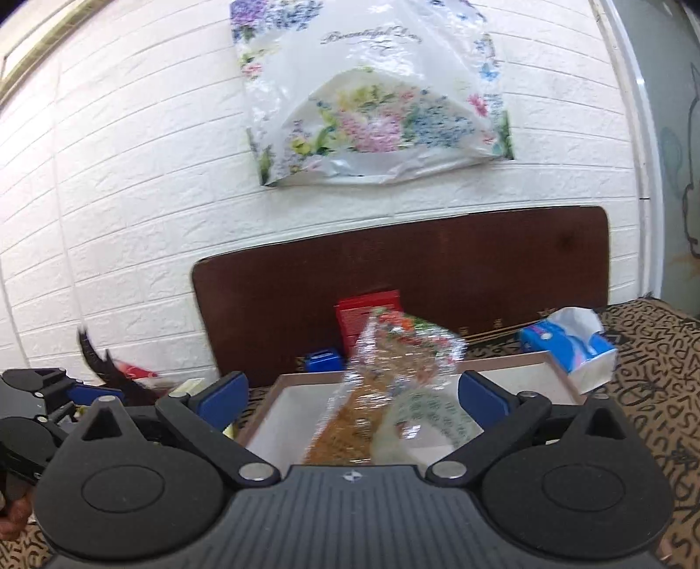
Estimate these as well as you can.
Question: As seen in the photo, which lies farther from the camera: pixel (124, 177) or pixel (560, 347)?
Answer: pixel (124, 177)

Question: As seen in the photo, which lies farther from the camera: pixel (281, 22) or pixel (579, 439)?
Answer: pixel (281, 22)

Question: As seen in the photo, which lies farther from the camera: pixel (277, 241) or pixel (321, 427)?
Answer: pixel (277, 241)

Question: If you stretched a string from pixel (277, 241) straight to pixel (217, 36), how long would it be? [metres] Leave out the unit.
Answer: 0.427

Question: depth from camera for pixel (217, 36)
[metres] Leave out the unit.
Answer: 0.420

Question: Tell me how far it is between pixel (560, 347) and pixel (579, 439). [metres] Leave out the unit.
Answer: 0.405

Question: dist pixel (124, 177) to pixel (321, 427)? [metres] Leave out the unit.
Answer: 0.565

